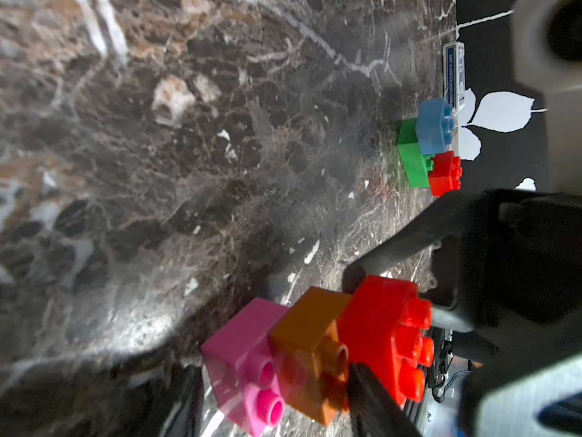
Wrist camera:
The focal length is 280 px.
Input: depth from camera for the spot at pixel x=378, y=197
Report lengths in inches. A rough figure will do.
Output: 9 in
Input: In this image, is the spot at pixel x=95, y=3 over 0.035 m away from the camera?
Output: yes
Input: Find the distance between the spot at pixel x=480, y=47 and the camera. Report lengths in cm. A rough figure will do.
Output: 57 cm
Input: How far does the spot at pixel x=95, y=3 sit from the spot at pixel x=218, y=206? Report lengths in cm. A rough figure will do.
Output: 6 cm
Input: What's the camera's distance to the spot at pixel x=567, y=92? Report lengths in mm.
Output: 112 mm
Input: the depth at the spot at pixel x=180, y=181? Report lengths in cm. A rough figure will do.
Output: 9 cm
